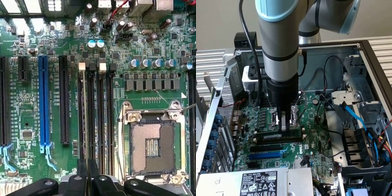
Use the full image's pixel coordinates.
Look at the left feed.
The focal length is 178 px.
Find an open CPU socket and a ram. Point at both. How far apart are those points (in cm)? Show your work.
Open CPU socket: at (151, 145), depth ≈ 19.5 cm
Ram: at (84, 118), depth ≈ 18.9 cm
Gap in the image plane ≈ 8.1 cm
Depth gap = 19.5 − 18.9 = 0.6 cm
Total distance = √(gap in the image plane² + depth gap²) = √(8.1² + 0.6²) = 8.1 cm
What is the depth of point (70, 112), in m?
0.190
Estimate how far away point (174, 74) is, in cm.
19.7
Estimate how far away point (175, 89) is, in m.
0.197
